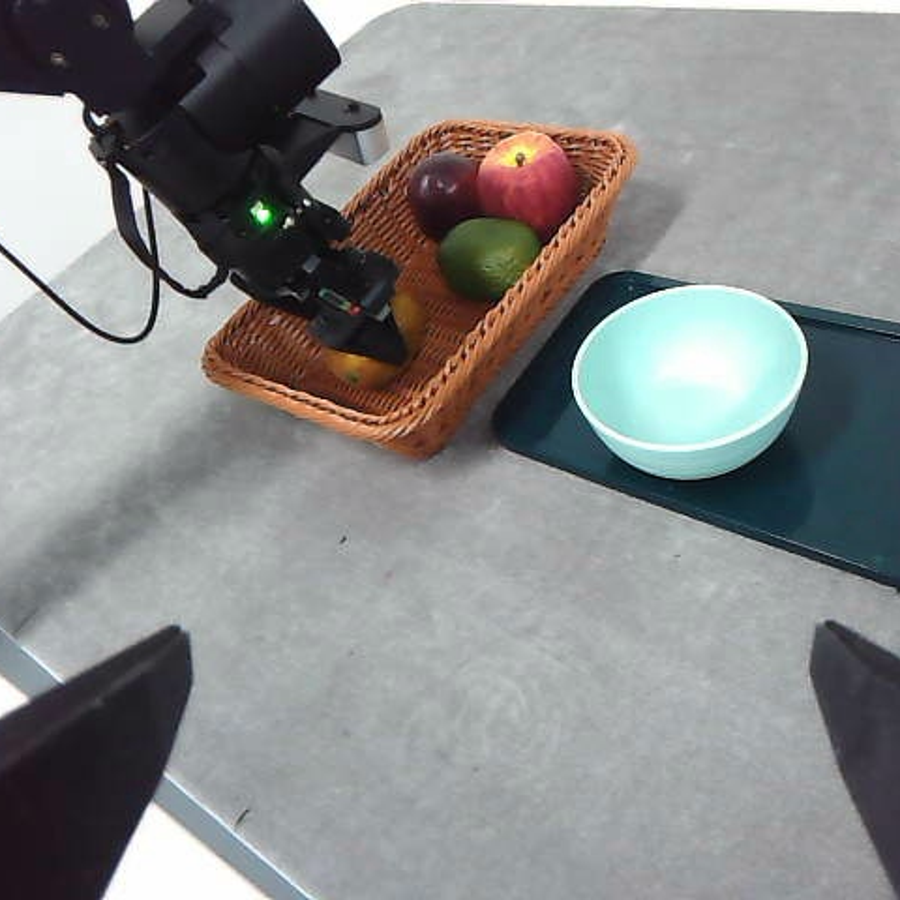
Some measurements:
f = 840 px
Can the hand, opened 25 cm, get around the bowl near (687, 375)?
yes
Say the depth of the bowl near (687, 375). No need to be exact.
approx. 49 cm
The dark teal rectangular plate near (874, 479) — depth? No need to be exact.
approx. 43 cm
